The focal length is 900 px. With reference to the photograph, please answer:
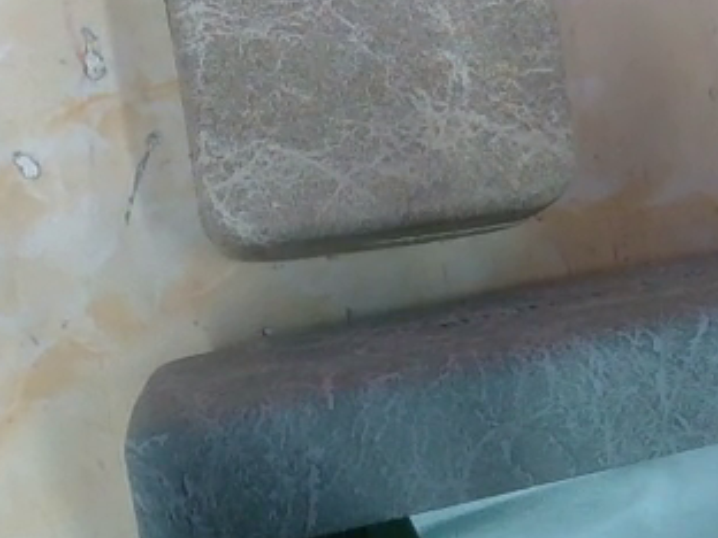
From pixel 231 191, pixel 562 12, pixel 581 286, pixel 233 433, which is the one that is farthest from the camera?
pixel 562 12

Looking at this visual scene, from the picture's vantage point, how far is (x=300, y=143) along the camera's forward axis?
15.2 centimetres

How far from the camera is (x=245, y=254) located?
165 mm

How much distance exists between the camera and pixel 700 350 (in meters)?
0.123

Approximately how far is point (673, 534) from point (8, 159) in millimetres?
150

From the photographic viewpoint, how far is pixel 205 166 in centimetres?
15.1

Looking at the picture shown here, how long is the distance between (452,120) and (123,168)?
0.223ft

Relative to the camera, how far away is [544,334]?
0.411 feet

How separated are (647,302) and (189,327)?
0.089 meters

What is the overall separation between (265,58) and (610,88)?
0.084m

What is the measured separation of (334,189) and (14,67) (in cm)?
7.5

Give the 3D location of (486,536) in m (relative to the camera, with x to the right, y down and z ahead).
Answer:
(0.024, 0.050, 0.163)

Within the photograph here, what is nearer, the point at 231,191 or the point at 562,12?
the point at 231,191

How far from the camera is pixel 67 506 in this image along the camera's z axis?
0.173 meters

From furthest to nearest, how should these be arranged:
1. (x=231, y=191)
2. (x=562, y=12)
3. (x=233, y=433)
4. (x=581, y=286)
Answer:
(x=562, y=12)
(x=581, y=286)
(x=231, y=191)
(x=233, y=433)

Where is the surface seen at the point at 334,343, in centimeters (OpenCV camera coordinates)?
(-0.4, 1.3, 15.9)

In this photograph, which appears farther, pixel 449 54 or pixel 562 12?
pixel 562 12

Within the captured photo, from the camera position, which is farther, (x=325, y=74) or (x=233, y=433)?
(x=325, y=74)

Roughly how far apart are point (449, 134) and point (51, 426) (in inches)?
3.73

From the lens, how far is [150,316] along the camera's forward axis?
0.180m

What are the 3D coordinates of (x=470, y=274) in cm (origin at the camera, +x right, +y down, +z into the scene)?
(2.3, 0.2, 19.0)

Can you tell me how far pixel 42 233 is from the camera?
0.178 m

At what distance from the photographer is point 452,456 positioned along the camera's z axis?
0.114 meters
